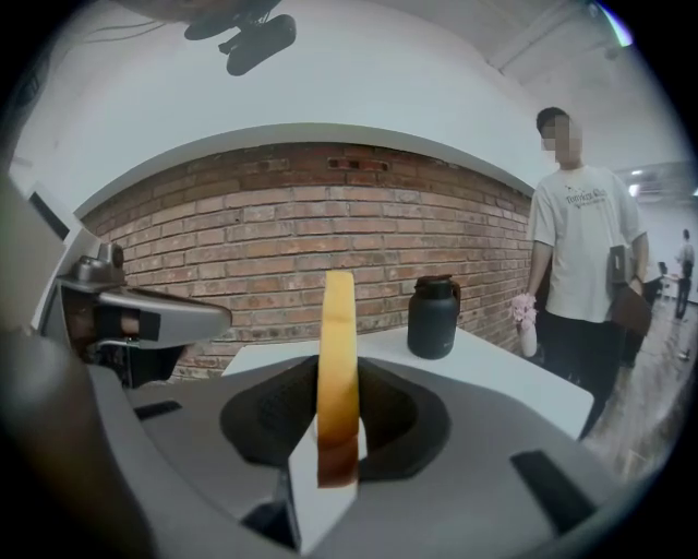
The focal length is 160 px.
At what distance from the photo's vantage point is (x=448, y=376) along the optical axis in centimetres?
32.2

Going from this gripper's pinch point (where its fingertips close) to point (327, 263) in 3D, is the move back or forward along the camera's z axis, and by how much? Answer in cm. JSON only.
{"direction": "forward", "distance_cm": 43.4}

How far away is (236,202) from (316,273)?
365 mm

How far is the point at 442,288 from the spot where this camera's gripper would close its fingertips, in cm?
36.8

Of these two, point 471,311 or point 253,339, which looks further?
point 471,311

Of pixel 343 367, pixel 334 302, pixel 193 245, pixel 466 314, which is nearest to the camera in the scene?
pixel 343 367

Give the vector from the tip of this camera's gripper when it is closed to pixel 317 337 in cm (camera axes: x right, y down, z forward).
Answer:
(-9.1, 15.7, 45.5)

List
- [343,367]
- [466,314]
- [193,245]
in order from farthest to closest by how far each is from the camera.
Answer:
[466,314] → [193,245] → [343,367]

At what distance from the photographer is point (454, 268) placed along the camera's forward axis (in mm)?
644

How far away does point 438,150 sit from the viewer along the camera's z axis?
0.471m

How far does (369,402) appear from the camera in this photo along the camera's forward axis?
0.274 ft

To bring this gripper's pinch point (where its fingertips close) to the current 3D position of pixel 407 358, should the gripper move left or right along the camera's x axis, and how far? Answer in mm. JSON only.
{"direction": "right", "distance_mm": 180}

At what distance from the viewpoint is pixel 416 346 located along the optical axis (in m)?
0.421

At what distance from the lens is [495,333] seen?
773 mm

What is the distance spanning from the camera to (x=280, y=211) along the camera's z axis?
494mm

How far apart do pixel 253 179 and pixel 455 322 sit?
0.747 meters

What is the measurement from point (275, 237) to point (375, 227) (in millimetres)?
340

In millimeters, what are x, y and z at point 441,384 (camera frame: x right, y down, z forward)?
(44, 49, 62)

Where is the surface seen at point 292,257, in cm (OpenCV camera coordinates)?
(-17.1, -7.0, 51.9)

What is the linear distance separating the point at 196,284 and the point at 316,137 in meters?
0.633

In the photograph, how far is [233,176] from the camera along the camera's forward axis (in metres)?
0.445

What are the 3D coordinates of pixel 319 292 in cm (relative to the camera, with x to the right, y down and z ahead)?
(-8.9, 4.5, 54.6)

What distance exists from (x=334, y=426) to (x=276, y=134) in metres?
0.629

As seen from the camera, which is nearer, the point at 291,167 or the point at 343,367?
the point at 343,367

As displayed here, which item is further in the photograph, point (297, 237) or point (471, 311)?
point (471, 311)

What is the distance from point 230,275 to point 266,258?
13.9 cm

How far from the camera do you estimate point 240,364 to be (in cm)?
40.6
